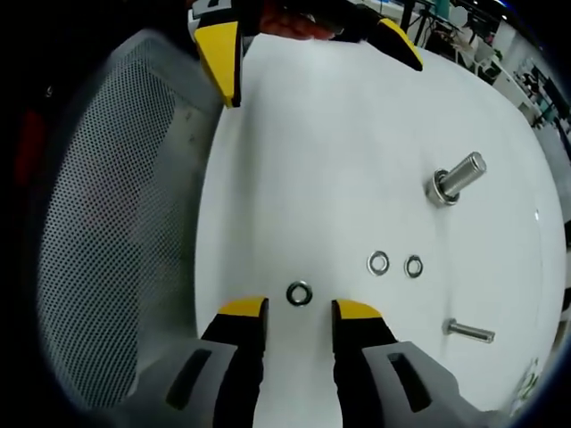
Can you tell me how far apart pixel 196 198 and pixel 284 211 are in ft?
0.328

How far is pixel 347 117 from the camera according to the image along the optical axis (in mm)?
175

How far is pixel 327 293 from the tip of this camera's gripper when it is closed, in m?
0.024

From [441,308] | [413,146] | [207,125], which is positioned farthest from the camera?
[207,125]

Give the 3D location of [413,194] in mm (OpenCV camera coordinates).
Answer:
(111, -21, 147)

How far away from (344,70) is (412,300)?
29.3 centimetres

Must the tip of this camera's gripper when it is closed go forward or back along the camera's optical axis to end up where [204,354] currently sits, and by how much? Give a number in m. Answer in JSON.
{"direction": "back", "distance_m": 0.071}

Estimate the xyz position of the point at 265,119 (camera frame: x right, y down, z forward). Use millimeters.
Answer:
(-28, -106, 181)

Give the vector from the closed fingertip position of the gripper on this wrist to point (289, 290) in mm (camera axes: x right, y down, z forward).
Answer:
(-6, -9, 8)

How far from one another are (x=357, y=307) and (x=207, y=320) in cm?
12.0

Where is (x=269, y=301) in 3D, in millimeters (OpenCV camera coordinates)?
(-17, 63, 132)

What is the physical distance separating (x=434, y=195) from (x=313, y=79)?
0.658ft

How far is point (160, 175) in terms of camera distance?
0.147 m

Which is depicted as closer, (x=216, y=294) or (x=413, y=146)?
(x=216, y=294)

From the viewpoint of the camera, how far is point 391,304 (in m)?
0.123

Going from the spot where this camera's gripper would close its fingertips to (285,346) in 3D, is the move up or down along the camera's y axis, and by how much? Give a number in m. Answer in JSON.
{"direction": "down", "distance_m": 0.036}

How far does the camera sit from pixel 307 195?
0.153 meters

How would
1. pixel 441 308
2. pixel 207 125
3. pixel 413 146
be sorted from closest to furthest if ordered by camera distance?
pixel 441 308 → pixel 413 146 → pixel 207 125

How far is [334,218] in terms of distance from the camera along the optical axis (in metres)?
0.146

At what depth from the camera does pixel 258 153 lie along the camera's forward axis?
0.552 feet

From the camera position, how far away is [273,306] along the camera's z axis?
0.131 meters

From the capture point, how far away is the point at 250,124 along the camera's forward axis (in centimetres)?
18.1

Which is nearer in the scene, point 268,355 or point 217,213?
point 268,355

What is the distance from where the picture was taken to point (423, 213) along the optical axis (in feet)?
0.464

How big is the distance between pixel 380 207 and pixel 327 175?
52 millimetres
